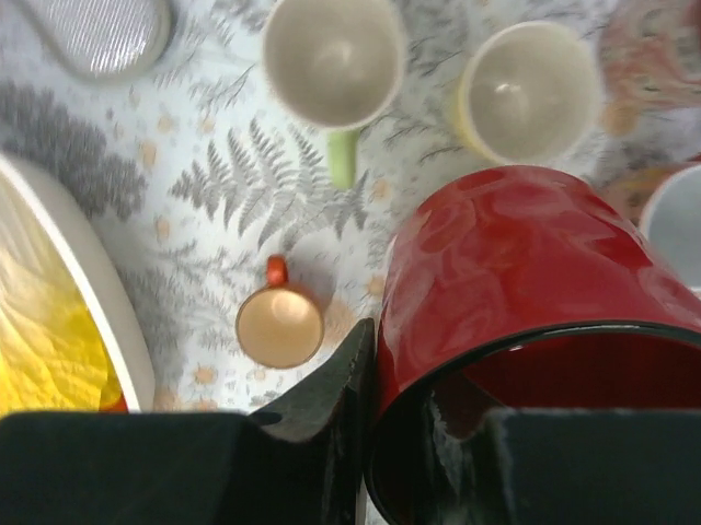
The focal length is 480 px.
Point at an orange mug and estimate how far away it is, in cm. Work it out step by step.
Position in the image: (278, 323)
Edge pixels: (259, 364), (303, 286)
Apparent span = √((303 - 259)² + (364 - 286)²) = 90 px
Real span ≈ 6.8 cm
Distance = focal length · real span / apparent span = 480 · 6.8 / 90 = 36.3 cm
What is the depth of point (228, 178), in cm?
37.3
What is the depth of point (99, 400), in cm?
33.1
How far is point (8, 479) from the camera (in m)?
0.032
